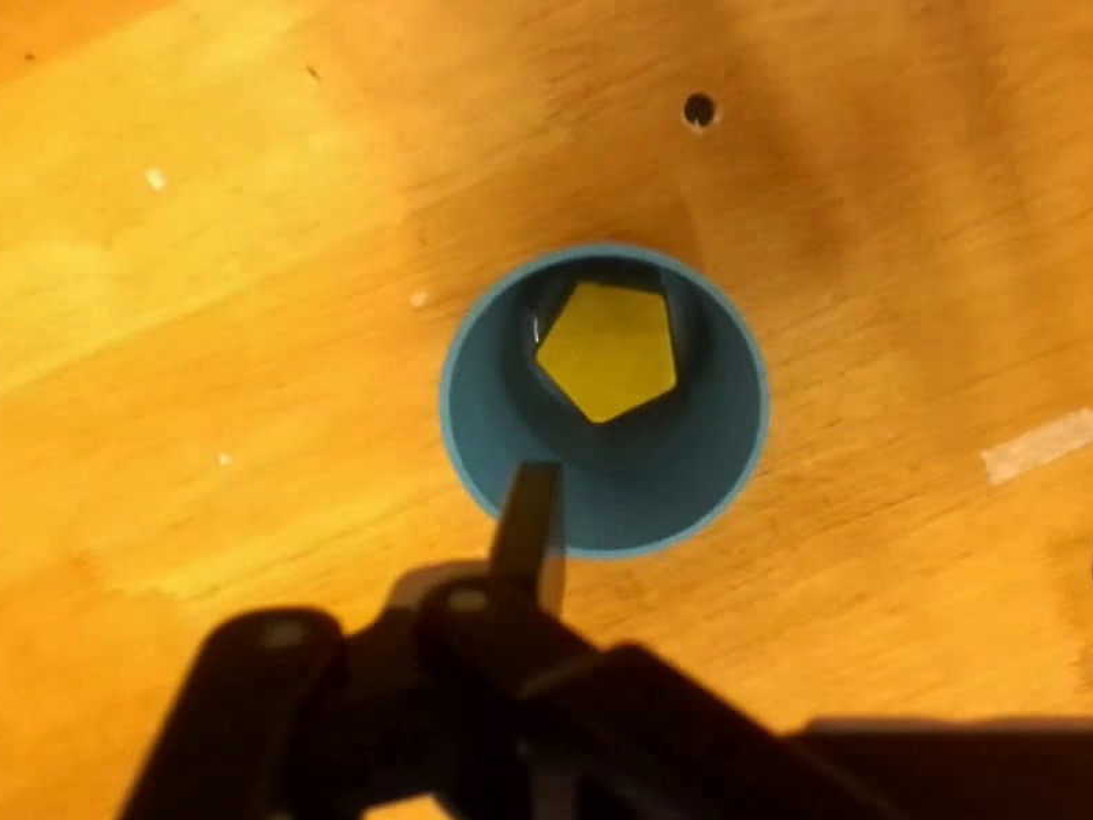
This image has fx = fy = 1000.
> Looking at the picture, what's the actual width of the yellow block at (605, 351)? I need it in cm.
4.4
